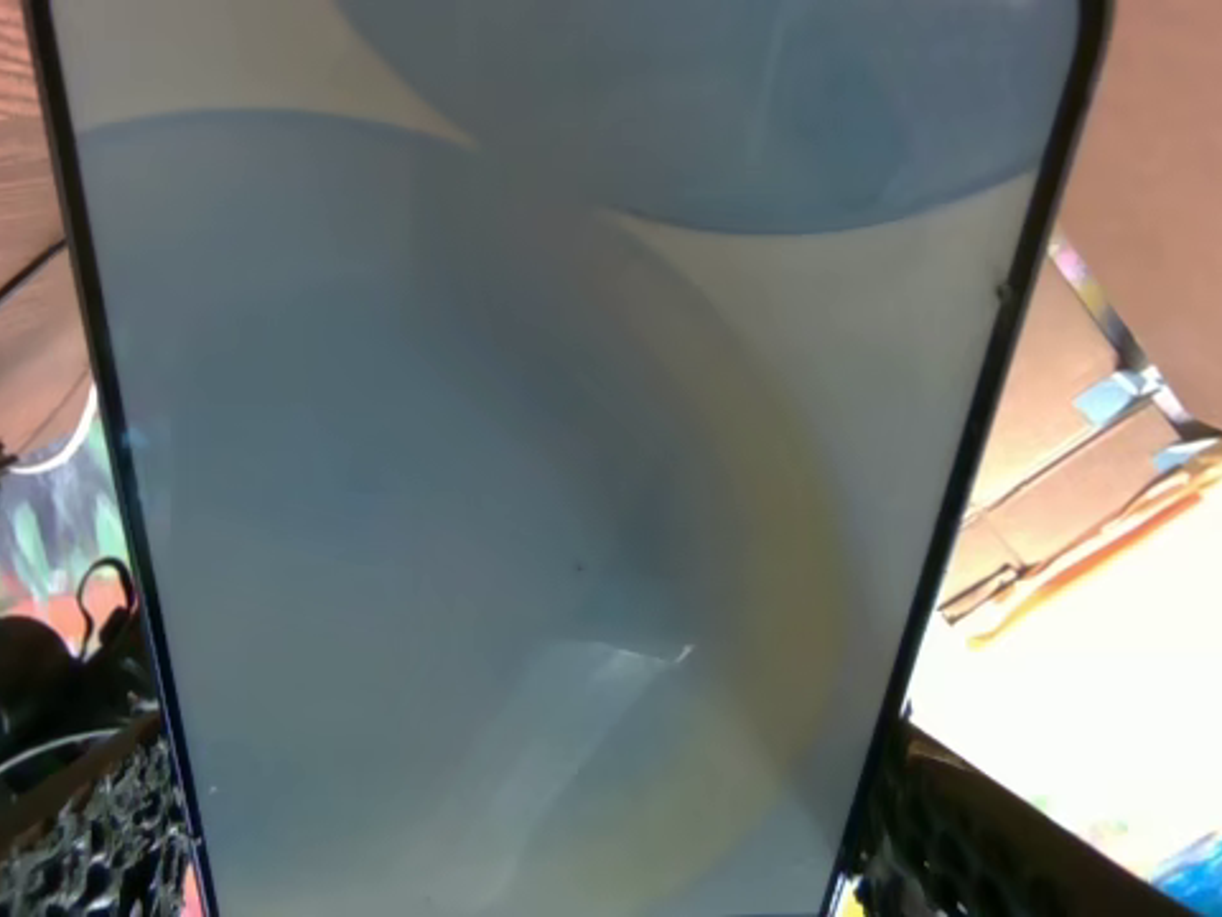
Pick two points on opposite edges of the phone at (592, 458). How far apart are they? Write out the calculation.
True span ≈ 7.4 cm
Edge pixels: (113, 458), (976, 458)
Span in the image = 976 - 113 = 863 px
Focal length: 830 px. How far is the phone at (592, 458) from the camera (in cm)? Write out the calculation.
Distance from the camera = focal length × true span / span in the image = 830 × 7.4 / 863 = 7.1 cm
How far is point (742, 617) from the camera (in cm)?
7.7
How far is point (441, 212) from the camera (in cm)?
6.3
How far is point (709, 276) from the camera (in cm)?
6.5
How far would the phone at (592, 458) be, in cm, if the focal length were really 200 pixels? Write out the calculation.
Distance from the camera = focal length × true span / span in the image = 200 × 7.4 / 863 = 1.7 cm
